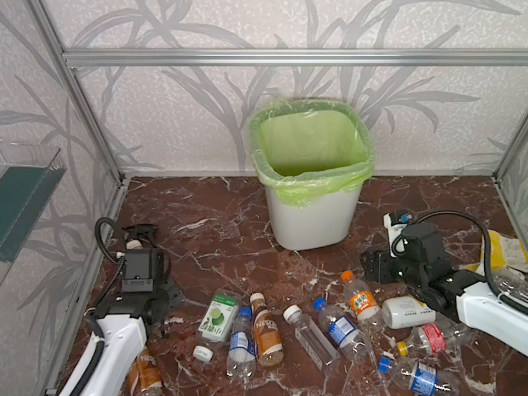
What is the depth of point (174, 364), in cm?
87.5
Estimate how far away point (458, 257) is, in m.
1.057
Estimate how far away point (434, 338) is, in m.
0.856
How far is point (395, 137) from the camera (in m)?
1.193
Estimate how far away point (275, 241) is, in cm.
105.9
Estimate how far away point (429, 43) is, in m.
0.974
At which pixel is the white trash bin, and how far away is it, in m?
(317, 224), 1.035 m
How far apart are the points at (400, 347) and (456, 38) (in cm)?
73.6
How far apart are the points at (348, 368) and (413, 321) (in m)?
0.177
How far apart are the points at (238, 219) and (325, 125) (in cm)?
35.9
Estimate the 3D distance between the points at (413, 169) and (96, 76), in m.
0.942
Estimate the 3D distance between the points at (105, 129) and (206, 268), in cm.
49.9
